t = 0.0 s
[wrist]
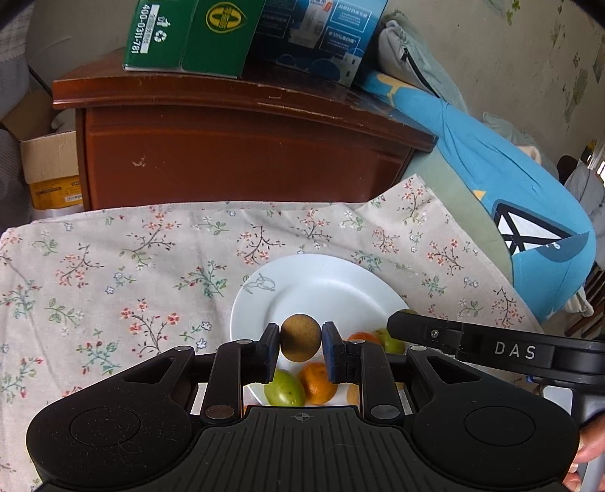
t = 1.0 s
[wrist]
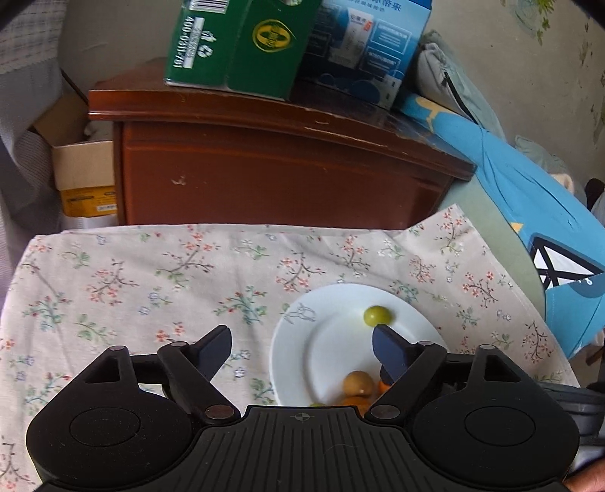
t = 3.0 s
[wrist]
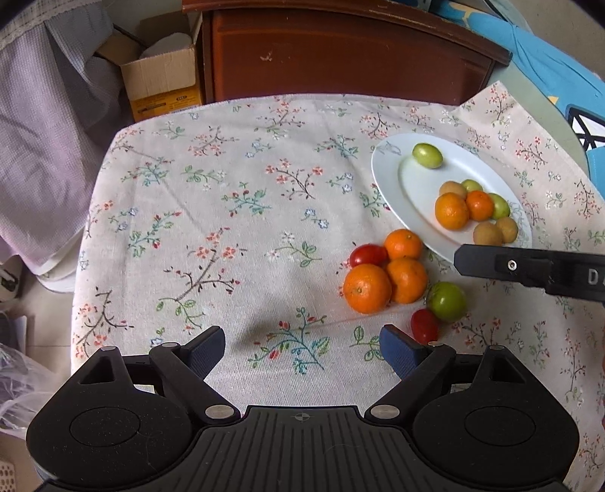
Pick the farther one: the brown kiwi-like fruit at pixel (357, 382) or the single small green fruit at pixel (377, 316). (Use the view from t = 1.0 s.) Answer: the single small green fruit
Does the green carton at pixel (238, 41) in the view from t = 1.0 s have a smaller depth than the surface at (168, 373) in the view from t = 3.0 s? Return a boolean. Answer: false
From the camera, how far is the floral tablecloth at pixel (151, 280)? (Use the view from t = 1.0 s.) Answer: 252 mm
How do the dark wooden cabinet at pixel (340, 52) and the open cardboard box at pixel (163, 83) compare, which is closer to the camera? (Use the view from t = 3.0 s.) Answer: the dark wooden cabinet
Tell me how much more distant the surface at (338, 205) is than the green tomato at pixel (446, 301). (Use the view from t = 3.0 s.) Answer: 65 mm
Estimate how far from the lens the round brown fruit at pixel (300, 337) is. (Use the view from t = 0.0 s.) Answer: 140 mm
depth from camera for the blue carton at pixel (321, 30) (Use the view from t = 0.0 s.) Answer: 380 mm
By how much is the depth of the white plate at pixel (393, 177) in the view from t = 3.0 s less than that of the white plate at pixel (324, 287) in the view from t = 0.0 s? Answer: 47 mm
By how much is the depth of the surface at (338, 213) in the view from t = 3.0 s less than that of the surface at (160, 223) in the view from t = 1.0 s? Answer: 54 mm
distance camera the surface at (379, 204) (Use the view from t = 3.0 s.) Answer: 253 mm
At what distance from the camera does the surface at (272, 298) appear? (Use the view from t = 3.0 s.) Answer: 191 mm
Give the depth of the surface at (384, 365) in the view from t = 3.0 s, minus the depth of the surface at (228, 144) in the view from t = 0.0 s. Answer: -109 mm
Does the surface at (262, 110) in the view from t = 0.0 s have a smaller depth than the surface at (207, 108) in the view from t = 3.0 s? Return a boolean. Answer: true
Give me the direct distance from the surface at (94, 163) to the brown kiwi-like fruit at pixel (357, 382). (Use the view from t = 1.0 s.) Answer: 437 mm
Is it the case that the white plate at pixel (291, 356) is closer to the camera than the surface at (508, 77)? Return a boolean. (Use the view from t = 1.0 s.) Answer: true
